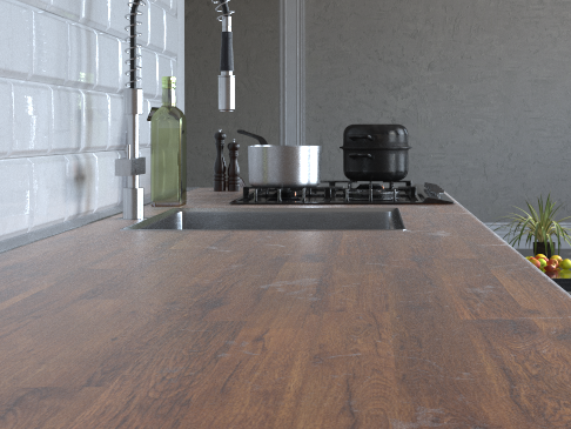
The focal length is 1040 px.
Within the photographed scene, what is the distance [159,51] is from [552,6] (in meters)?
6.00

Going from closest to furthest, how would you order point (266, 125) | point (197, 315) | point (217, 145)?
1. point (197, 315)
2. point (217, 145)
3. point (266, 125)

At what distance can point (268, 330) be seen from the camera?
33.8 inches

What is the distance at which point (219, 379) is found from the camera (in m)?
0.70

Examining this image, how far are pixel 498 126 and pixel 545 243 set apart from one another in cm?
282

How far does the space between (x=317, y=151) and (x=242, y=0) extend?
8.36 meters

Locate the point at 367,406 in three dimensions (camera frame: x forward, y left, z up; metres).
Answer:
(0.62, -0.05, -0.11)

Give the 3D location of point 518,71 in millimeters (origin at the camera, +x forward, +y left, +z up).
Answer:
(8052, -1840, 1129)

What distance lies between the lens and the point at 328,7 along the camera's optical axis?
8.14m

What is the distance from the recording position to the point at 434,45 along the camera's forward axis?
8.09m

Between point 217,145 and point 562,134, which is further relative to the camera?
point 562,134

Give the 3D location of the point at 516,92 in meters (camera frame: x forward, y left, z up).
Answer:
(8.06, -1.82, 0.96)

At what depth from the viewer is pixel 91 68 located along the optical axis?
1.99m

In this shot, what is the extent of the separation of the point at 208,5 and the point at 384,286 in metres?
9.75

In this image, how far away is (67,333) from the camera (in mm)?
863

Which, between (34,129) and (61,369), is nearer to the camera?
(61,369)

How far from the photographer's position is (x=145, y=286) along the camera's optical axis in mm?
1114

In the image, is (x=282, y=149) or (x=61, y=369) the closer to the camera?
(x=61, y=369)

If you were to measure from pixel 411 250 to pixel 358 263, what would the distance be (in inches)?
6.0

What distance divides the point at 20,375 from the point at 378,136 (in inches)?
77.6

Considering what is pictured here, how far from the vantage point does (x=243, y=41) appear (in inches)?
415

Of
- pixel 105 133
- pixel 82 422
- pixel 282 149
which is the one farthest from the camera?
pixel 282 149

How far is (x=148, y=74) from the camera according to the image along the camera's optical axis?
249 cm
